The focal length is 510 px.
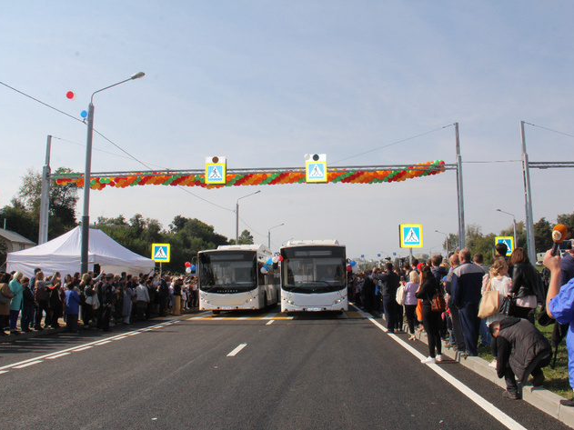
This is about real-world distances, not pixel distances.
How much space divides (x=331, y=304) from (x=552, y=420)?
14.2 m

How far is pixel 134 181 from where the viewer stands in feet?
71.2

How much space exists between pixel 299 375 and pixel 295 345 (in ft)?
12.5

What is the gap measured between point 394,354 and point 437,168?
12.2 m

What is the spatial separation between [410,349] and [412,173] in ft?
37.8

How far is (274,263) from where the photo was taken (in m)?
28.1

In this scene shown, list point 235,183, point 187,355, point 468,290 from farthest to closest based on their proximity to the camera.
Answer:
point 235,183, point 187,355, point 468,290

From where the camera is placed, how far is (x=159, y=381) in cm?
765

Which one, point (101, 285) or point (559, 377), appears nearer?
point (559, 377)

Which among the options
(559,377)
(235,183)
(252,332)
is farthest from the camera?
(235,183)

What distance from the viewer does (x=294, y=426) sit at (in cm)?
525

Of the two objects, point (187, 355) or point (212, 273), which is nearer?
point (187, 355)

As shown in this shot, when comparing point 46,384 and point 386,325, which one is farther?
point 386,325

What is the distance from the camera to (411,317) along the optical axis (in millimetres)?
12151

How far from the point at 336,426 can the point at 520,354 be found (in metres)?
2.48

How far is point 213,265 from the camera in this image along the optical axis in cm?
2214

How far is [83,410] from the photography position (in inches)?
236

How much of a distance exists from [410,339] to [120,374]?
696 cm

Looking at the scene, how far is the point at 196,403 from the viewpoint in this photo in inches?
247

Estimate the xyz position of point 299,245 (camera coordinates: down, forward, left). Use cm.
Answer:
(125, 2066, -51)

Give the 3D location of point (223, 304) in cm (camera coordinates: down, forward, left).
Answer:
(376, 2151, 269)

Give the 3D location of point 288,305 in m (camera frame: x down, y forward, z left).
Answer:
(3.50, 19.83, -0.07)

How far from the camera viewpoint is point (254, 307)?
71.0 feet
